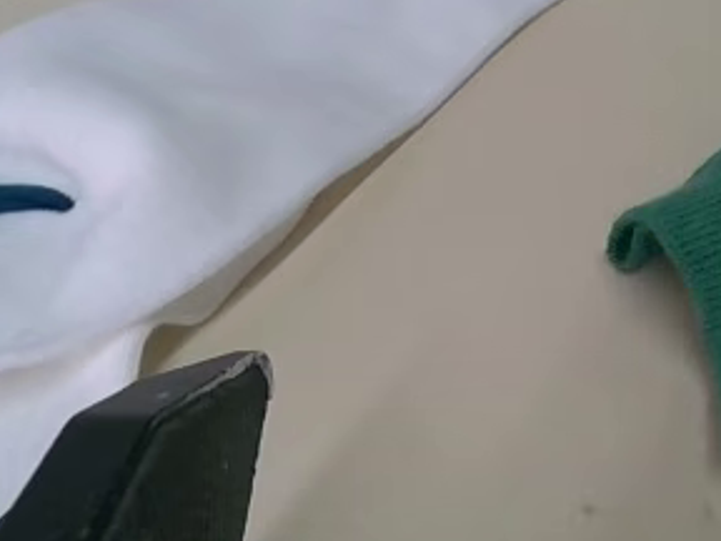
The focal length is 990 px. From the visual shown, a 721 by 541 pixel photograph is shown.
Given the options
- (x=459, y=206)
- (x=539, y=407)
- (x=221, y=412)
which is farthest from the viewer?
(x=459, y=206)

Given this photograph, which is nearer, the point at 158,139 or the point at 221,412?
the point at 221,412

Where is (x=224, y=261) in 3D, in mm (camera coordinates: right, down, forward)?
(-22, -1, 174)

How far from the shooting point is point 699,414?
144 mm

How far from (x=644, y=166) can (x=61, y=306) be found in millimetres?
105

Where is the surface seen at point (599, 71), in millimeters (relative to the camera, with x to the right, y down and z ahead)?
(50, -42, 203)

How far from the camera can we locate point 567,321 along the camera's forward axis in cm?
16.1

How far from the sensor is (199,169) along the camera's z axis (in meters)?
0.184

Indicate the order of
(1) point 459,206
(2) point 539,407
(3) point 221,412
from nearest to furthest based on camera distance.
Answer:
1. (3) point 221,412
2. (2) point 539,407
3. (1) point 459,206

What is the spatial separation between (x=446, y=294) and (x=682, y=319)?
4.0cm

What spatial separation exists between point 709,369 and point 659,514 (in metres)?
0.027

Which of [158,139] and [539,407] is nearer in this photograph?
[539,407]

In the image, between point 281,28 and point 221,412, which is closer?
point 221,412

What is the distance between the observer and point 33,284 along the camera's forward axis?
172 millimetres

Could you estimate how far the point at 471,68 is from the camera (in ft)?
0.685

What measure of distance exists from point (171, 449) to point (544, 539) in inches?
2.93

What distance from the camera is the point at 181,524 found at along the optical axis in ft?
0.255

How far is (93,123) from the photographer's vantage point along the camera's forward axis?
188 millimetres

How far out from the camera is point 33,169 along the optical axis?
186 millimetres

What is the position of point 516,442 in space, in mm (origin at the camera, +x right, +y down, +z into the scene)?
(24, 26, 147)

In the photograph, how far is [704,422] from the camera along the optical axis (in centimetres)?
14.3

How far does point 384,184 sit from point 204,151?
0.033m

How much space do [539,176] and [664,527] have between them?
0.248ft
